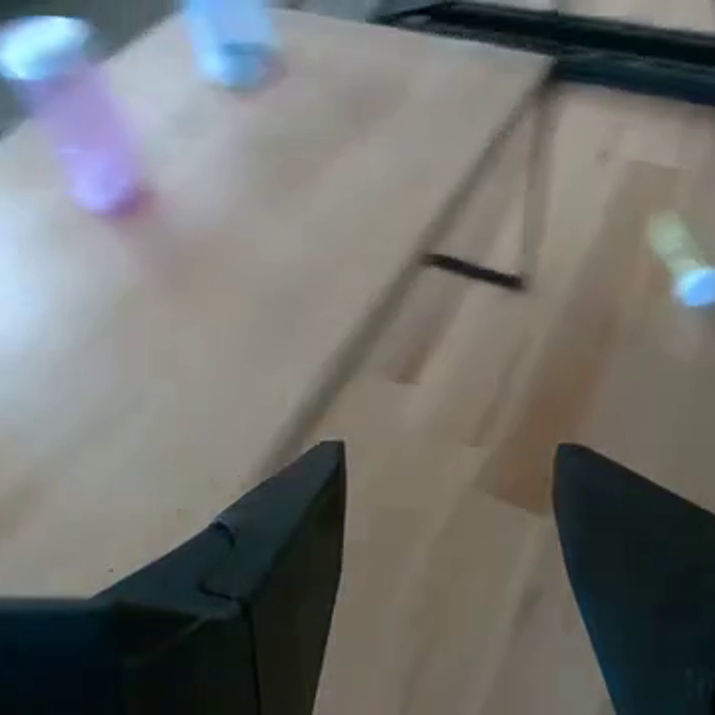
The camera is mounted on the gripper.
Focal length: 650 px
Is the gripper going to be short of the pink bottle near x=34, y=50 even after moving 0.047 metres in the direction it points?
Yes.
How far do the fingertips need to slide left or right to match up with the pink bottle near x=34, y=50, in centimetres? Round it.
12 centimetres to the left.
